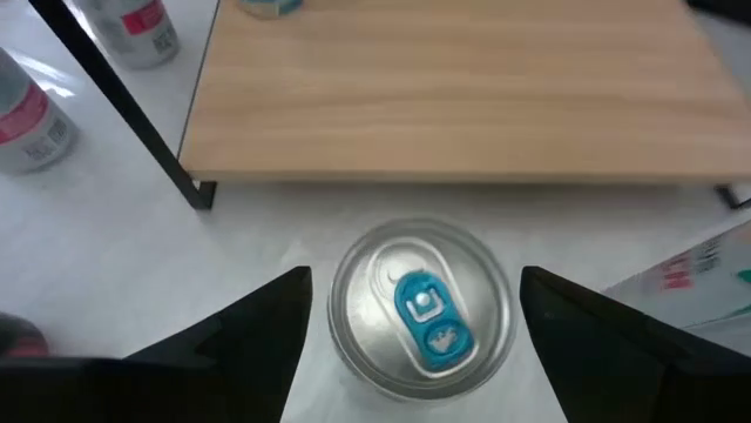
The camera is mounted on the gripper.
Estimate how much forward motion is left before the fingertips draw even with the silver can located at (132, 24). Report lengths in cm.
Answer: 21.7 cm
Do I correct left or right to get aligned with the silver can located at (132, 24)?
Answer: Left
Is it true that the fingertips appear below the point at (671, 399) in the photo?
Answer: No
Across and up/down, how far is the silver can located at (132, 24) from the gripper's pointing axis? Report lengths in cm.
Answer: 19.7 cm left, 9.4 cm up
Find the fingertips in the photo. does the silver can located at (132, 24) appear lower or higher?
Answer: Higher
